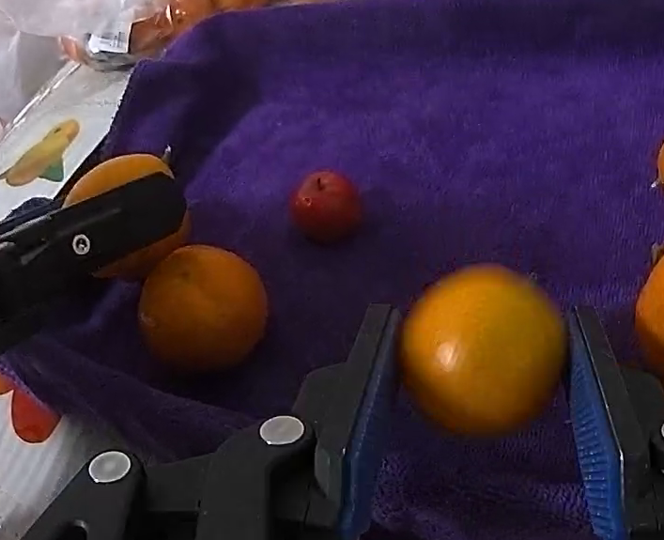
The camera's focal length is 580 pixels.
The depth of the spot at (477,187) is 19.5 centimeters.
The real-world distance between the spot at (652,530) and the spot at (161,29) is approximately 38.6 centimeters.
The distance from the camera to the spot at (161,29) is 35.7 centimeters.
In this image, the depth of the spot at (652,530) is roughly 6.2 centimeters.
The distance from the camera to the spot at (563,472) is 12.6 centimeters.
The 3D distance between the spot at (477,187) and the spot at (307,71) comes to 12.3 centimeters.
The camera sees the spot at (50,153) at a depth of 34.9 centimeters.
